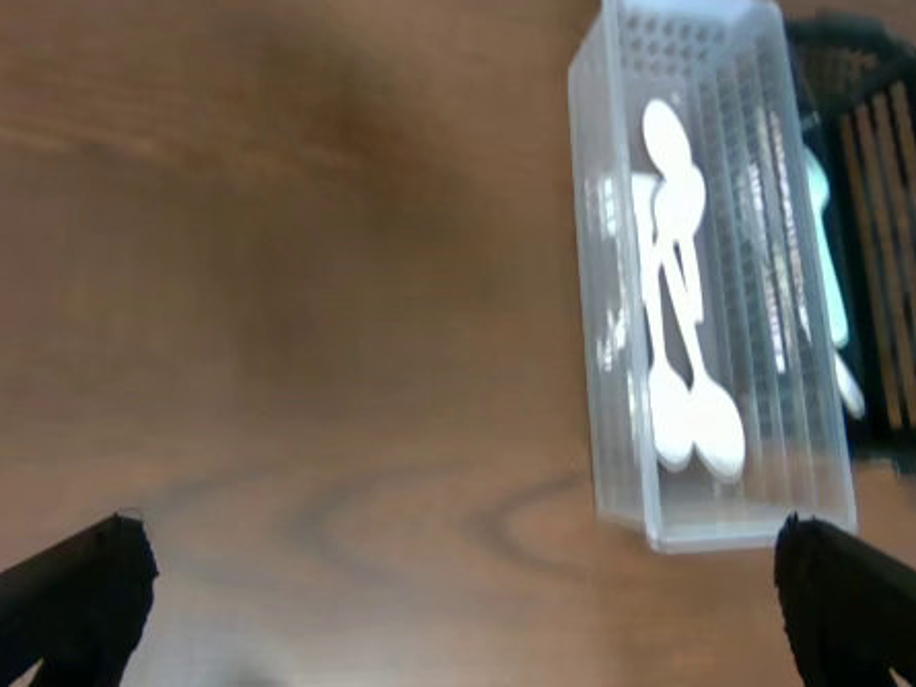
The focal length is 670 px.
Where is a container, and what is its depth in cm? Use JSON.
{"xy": [684, 48], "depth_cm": 47.4}
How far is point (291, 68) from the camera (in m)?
0.439
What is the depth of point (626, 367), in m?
0.384
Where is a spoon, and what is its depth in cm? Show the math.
Position in the image: (665, 381)
Edges: (649, 176), (674, 469)
Apparent size = sqrt((674 - 649)^2 + (469 - 176)^2) = 294 px
Real size ≈ 20.9 cm
Distance = focal length * real size / apparent size = 670 * 20.9 / 294 = 47.6 cm
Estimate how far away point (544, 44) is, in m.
0.496
